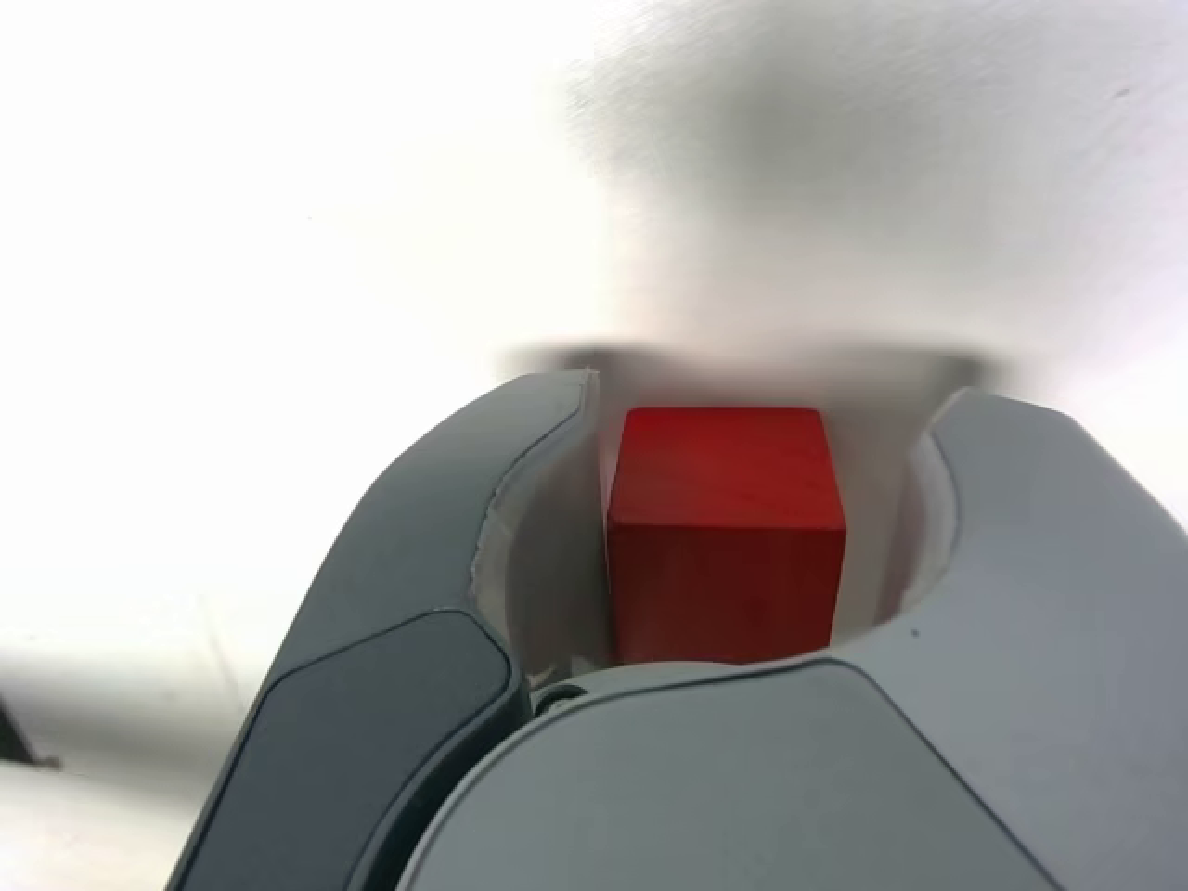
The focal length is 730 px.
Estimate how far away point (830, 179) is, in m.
0.125
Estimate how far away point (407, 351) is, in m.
0.155
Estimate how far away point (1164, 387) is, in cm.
13.8
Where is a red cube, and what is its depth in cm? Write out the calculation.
Position in the image: (726, 539)
Opposite edges: (607, 534), (845, 534)
Apparent size = 845 - 607 = 238 px
Physical size ≈ 3.7 cm
Distance = focal length * physical size / apparent size = 730 * 3.7 / 238 = 11.3 cm
